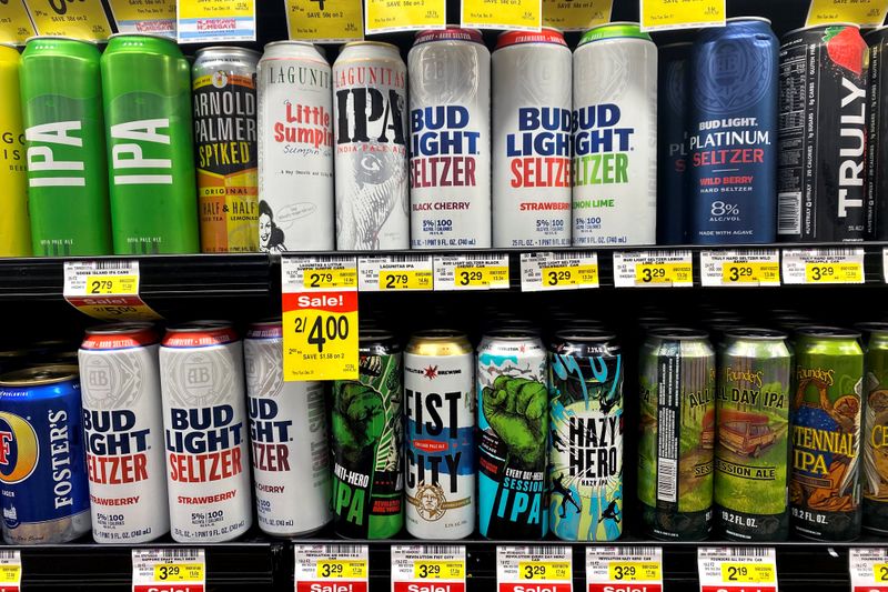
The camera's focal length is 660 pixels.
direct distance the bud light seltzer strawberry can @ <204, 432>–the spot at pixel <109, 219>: 22.4 cm.
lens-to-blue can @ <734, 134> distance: 58.5 cm.
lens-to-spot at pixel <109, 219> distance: 62.9 cm.
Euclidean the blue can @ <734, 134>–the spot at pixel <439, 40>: 27.7 cm.
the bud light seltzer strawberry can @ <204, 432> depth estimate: 59.4 cm.
